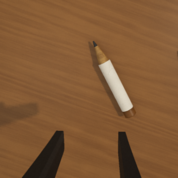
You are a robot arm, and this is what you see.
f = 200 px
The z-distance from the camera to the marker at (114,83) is 238 millimetres.
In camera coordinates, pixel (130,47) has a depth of 241 millimetres.
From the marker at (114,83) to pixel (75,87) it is 52 millimetres.
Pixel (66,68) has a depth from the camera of 255 millimetres.
